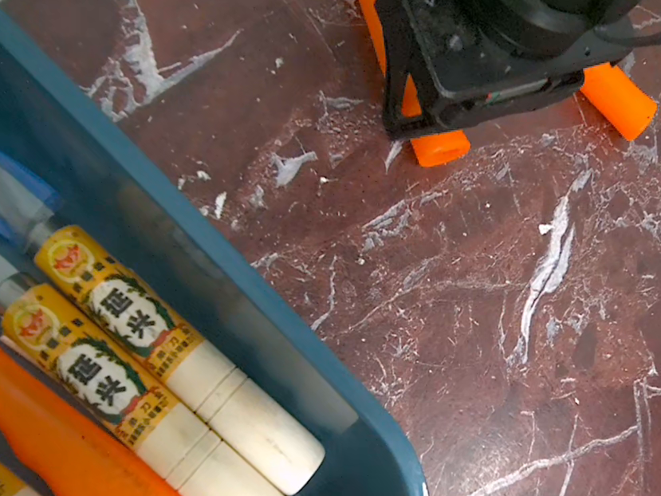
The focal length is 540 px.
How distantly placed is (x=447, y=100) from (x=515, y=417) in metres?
0.161

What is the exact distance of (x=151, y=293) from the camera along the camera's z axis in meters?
0.222

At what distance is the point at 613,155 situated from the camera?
33.5 cm

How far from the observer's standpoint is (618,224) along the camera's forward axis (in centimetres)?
32.0

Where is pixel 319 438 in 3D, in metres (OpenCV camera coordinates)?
(-0.004, 0.076, 0.221)

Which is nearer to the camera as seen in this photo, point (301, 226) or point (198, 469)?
point (198, 469)

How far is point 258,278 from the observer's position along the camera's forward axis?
18.0 cm

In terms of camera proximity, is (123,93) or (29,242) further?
(123,93)

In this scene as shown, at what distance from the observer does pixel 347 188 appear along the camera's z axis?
280 mm

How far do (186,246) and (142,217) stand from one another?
25 millimetres

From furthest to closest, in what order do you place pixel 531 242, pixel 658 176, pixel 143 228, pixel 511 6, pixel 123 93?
1. pixel 658 176
2. pixel 531 242
3. pixel 123 93
4. pixel 143 228
5. pixel 511 6

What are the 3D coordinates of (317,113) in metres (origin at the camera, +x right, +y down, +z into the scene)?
(-0.004, -0.062, 0.288)

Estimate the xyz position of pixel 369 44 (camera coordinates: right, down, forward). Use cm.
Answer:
(2.4, -10.1, 30.7)

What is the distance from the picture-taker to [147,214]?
0.194 m

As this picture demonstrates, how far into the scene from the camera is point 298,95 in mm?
288

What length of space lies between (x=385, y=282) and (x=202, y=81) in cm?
12.3

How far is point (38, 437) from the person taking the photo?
0.200m

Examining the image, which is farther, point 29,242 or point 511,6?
point 29,242

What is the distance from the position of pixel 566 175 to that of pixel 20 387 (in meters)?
0.293

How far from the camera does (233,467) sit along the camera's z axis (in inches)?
8.00

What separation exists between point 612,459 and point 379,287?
16.4 centimetres

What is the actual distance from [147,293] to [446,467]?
155mm

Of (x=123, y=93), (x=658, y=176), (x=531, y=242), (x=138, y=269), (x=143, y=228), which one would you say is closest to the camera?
(x=143, y=228)
